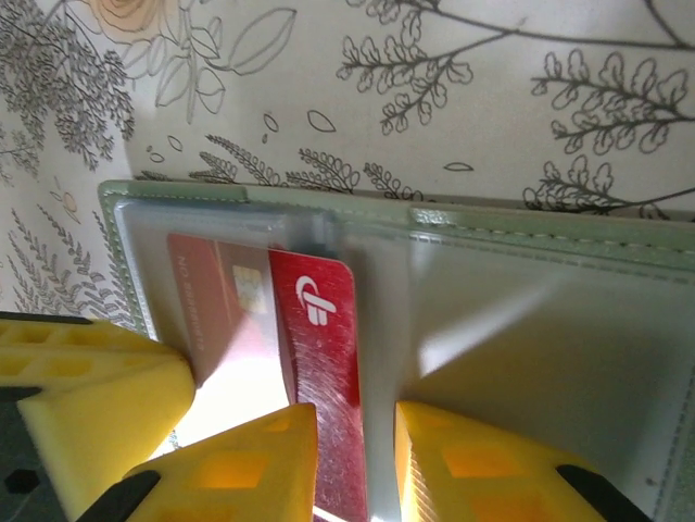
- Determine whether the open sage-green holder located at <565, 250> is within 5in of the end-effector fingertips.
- yes
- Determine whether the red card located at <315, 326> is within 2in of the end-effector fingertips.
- yes
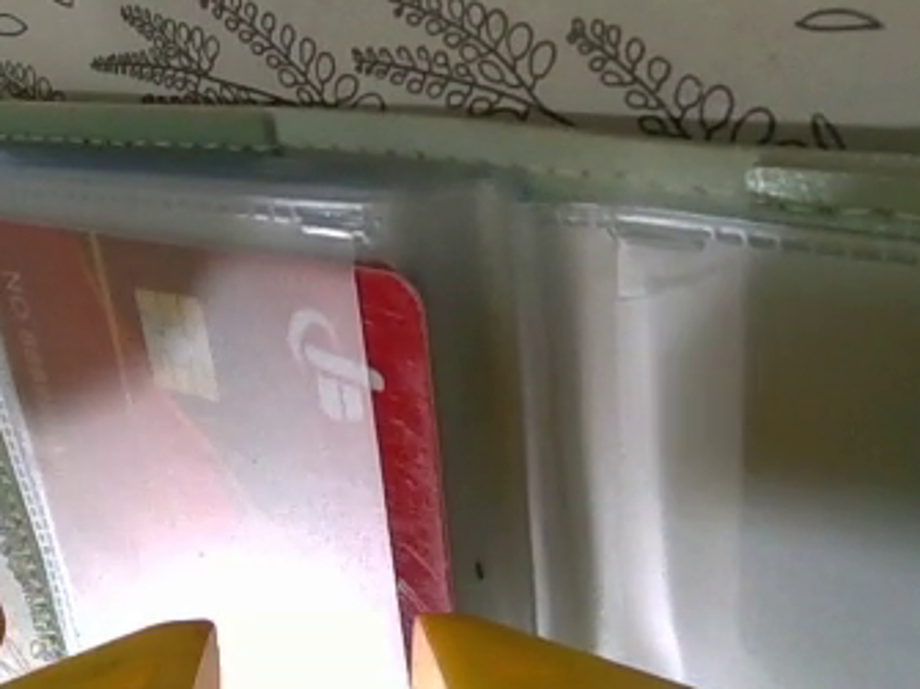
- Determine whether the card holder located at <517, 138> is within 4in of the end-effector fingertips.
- yes
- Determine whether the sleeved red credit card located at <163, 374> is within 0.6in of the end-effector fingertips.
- no
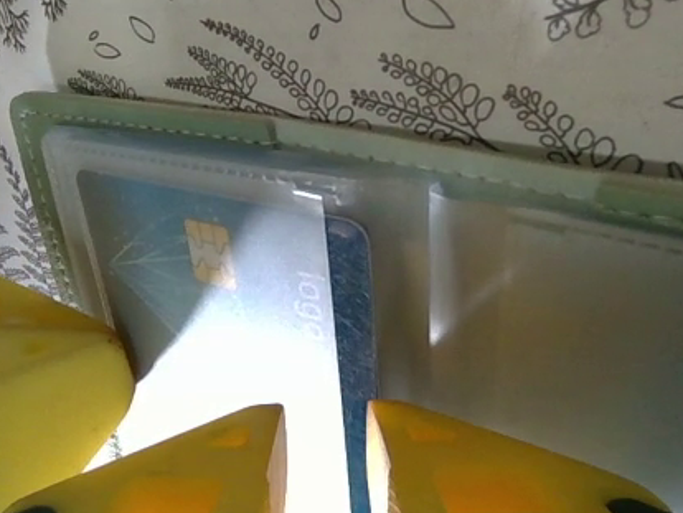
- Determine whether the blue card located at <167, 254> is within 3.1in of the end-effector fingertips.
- yes
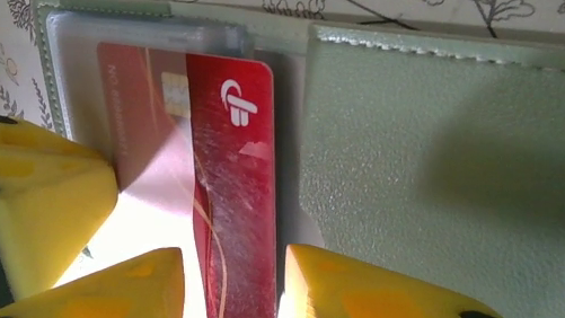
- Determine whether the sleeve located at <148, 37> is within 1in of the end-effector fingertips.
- no
